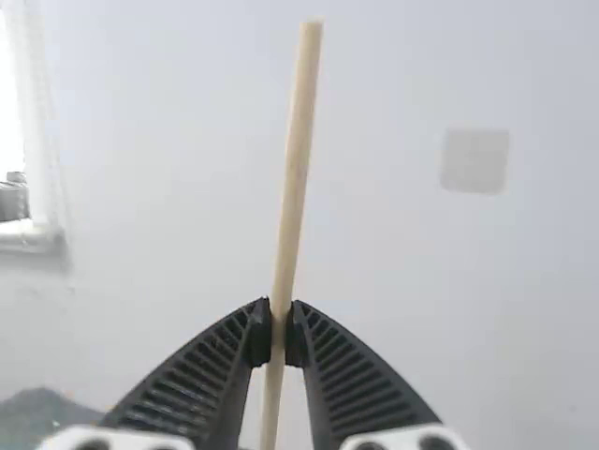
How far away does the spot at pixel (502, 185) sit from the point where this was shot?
I'd estimate 40.3 cm.
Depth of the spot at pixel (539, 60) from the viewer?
Roughly 37.0 cm.
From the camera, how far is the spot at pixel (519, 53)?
Approximately 37.4 cm.
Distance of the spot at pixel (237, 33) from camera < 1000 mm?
Yes.
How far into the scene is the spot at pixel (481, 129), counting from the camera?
39.8 cm.
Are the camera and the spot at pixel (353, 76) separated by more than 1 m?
No.
